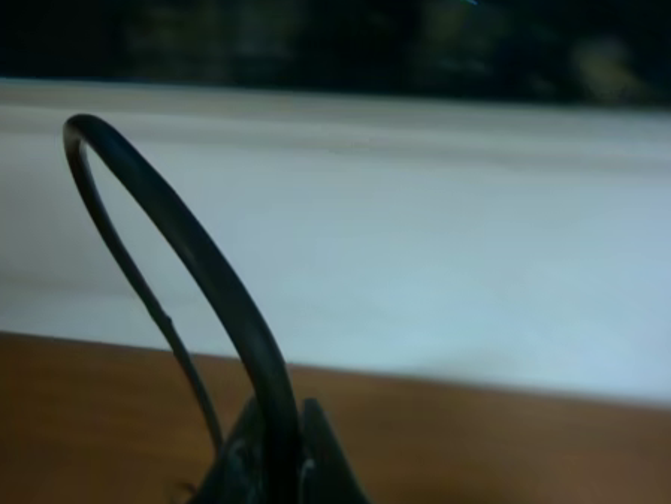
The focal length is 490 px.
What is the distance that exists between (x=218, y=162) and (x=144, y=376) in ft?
1.205

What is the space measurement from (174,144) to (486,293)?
380mm

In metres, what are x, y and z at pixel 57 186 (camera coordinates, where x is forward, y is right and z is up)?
(0.500, -0.301, 0.071)

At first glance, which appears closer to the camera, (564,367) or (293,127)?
(293,127)

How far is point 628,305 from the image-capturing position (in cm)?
57.2

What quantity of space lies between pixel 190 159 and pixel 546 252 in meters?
0.376

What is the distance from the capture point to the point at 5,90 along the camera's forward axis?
405 mm

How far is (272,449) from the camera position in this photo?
0.237ft

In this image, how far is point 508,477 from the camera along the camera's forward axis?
60.9 centimetres

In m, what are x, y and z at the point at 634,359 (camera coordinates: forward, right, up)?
(0.640, 0.375, -0.136)

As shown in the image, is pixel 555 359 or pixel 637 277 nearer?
pixel 637 277

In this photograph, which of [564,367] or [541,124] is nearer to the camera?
[541,124]

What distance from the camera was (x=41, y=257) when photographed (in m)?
0.579

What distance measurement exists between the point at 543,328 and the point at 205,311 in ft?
1.386

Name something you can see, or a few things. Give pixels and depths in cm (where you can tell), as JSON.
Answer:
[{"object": "white wall", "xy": [489, 237], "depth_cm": 51.5}, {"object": "separate black cable", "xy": [189, 237]}]

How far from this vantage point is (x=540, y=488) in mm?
602

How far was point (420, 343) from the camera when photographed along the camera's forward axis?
25.51 inches

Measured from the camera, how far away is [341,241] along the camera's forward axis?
0.532m
